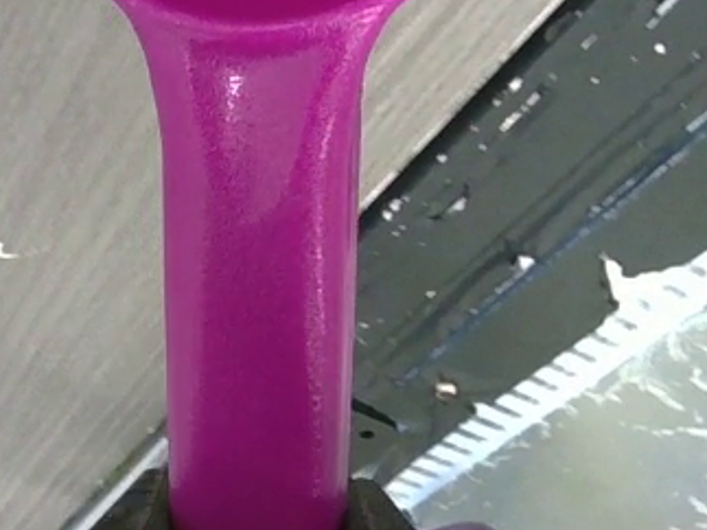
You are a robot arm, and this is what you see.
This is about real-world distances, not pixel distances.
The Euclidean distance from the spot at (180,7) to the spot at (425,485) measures 37.5 centimeters.
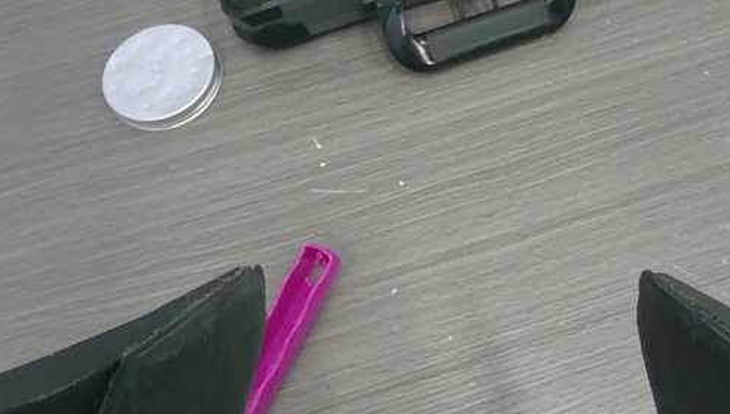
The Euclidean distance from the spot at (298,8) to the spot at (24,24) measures 23.8 centimeters.
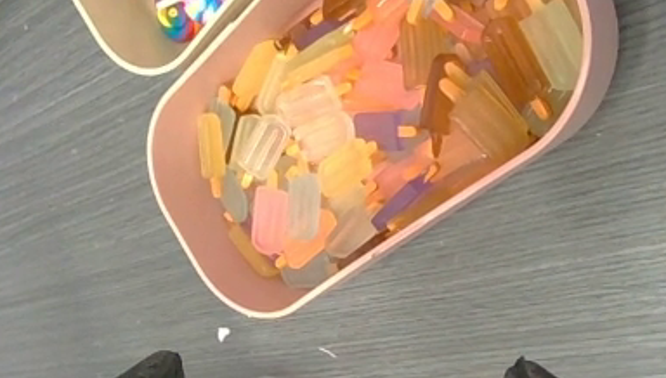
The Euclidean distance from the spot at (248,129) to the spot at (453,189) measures 10.4 centimeters.
